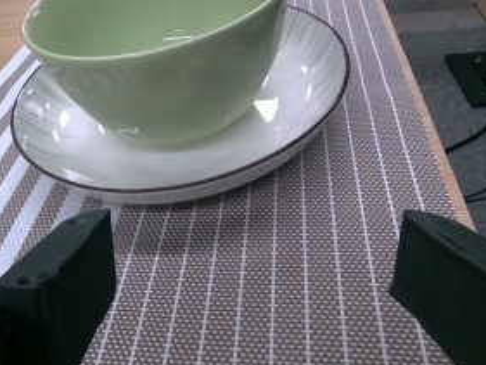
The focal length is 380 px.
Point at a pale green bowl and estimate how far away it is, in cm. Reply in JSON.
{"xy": [159, 63], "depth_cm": 13.5}
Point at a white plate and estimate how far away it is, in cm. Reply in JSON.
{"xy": [127, 170], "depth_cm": 19.5}
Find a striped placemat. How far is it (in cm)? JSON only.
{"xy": [256, 324], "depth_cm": 14.1}
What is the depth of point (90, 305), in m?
0.082
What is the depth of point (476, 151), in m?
1.055
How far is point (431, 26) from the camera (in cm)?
150.8
